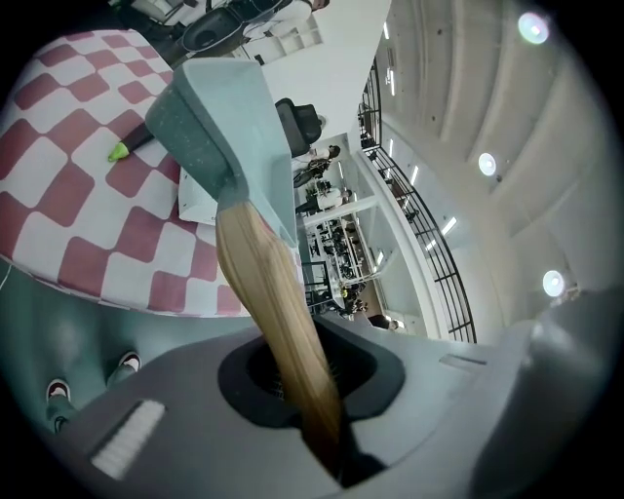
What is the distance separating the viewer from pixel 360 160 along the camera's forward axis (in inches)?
182.63

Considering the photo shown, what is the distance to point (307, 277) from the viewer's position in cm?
358.0

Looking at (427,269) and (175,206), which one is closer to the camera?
(175,206)

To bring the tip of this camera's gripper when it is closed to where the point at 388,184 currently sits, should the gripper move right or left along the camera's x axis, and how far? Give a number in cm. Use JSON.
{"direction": "right", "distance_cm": 266.0}

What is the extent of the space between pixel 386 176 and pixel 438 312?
4.46 m

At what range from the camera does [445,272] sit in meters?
2.87

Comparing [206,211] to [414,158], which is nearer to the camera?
[206,211]

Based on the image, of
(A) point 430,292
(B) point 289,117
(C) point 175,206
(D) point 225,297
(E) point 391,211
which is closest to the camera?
(C) point 175,206

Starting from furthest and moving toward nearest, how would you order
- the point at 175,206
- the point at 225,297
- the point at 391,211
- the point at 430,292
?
the point at 391,211
the point at 430,292
the point at 225,297
the point at 175,206

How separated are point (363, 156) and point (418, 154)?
2324 millimetres

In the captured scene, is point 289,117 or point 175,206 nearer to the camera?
point 175,206

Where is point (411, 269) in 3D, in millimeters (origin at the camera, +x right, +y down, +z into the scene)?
(2422, 512, 3040)

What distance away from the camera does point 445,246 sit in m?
3.04

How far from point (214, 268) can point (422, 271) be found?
3.81 metres

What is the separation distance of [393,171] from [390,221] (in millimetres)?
2200

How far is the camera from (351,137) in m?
4.21

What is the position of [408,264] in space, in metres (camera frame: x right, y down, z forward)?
(2.355, 0.401, 3.111)

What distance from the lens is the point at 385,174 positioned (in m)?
4.53

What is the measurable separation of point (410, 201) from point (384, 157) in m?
2.03

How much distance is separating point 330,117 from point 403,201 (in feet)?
10.22

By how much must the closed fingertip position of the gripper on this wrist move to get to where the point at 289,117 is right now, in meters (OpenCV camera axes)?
(-0.162, -1.062, 0.801)

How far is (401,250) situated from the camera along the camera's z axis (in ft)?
10.74

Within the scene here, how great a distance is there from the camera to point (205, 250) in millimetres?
280

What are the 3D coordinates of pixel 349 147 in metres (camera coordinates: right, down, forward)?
(1.442, -3.577, 4.558)

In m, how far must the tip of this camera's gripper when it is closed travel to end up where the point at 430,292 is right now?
3.81

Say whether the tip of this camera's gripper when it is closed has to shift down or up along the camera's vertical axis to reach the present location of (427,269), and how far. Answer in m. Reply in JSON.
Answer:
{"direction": "down", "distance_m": 0.442}

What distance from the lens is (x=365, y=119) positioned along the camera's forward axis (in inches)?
151.01
